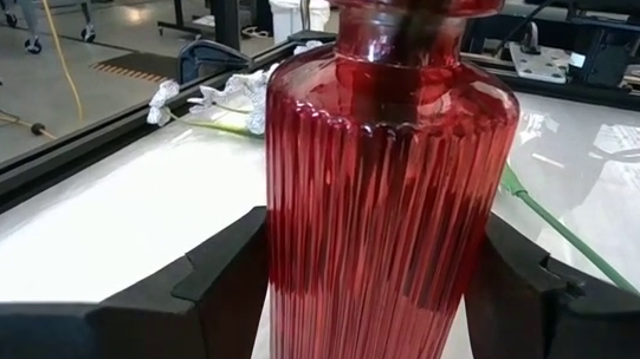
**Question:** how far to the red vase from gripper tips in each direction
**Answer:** Right: 0.2 cm, up: 2.8 cm and back: 3.2 cm

